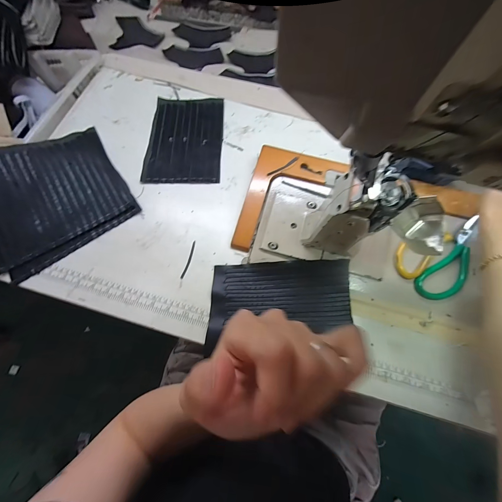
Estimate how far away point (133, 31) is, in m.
0.76
